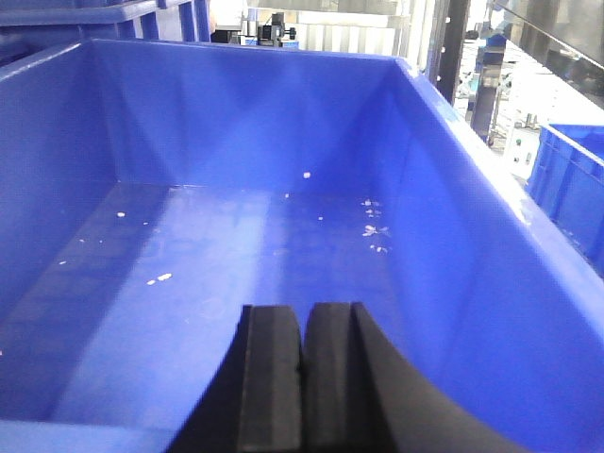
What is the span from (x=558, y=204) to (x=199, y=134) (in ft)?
2.38

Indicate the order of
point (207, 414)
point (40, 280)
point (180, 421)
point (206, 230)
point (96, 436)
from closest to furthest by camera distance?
point (207, 414) → point (96, 436) → point (180, 421) → point (40, 280) → point (206, 230)

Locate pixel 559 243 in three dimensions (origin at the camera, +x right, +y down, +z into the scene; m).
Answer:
(0.105, 0.013, 0.194)

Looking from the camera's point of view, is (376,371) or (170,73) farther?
(170,73)

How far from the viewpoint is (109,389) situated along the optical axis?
1.031 ft

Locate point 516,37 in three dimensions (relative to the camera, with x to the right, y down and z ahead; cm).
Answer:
(34.4, -28.2, 76.3)

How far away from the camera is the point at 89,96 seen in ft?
1.61

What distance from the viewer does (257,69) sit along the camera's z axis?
1.661ft

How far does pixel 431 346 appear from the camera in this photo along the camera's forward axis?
0.32m

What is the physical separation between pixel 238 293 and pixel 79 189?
20.4 centimetres

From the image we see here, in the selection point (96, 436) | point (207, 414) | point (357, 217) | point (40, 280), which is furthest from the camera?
point (357, 217)

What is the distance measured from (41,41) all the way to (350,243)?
0.39 metres

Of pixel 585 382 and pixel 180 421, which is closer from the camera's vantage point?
pixel 585 382

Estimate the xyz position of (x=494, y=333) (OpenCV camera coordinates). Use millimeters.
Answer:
(91, 58, 225)

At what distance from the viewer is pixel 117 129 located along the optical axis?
53.5 centimetres

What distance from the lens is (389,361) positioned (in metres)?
0.09

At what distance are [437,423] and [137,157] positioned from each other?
537mm

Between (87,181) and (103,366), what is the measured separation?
8.99 inches

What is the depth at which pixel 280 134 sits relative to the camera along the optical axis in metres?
0.54

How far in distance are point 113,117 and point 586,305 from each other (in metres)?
0.50

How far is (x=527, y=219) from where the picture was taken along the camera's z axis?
0.687 feet

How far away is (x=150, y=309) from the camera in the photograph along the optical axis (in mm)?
382

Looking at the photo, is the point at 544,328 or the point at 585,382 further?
the point at 544,328
